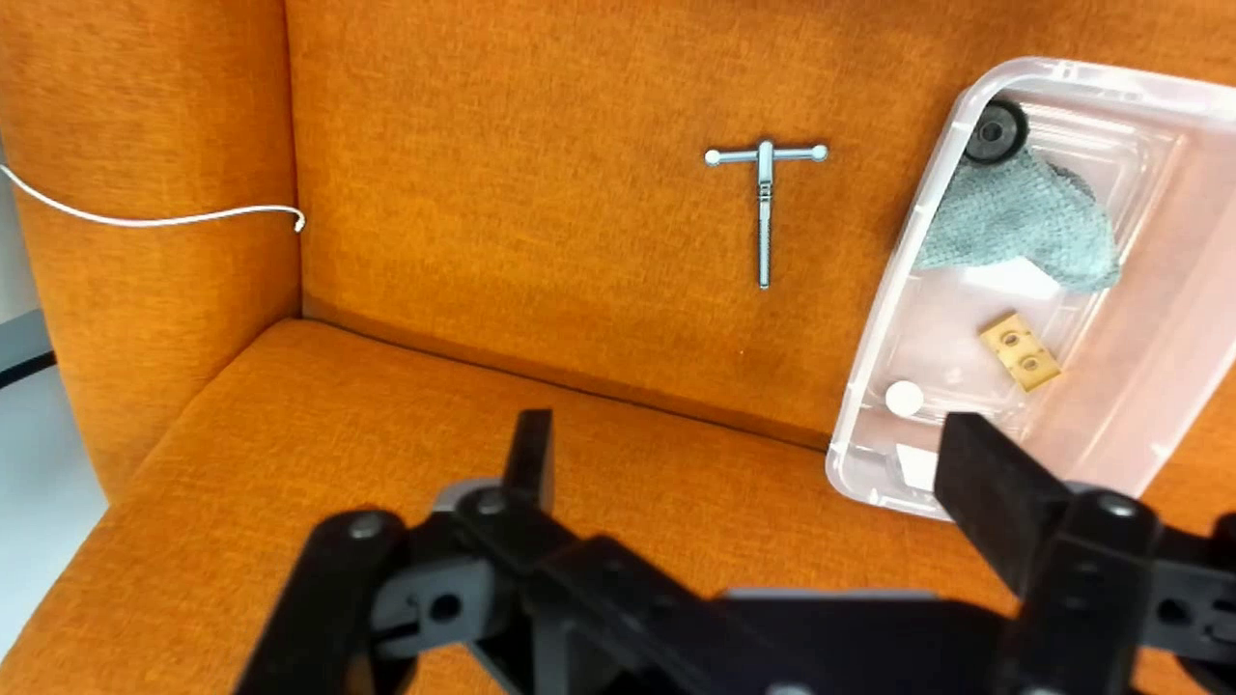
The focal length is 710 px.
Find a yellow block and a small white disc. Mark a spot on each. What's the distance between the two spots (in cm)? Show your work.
Yellow block: pixel (1021, 351), depth ~ 71.8 cm
Small white disc: pixel (903, 398), depth ~ 77.3 cm
Offset in the image plane ~ 10.9 cm
Depth offset = 77.3 - 71.8 = 5.5 cm
Distance = sqrt(offset in the image plane**2 + depth offset**2) = sqrt(10.9**2 + 5.5**2) = 12.2 cm
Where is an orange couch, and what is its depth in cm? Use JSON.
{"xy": [530, 261], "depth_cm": 78.3}
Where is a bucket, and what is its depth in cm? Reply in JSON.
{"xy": [1172, 338], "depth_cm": 62.0}
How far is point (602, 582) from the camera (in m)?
0.090
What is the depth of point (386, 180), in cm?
77.6
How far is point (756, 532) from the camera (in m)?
0.713
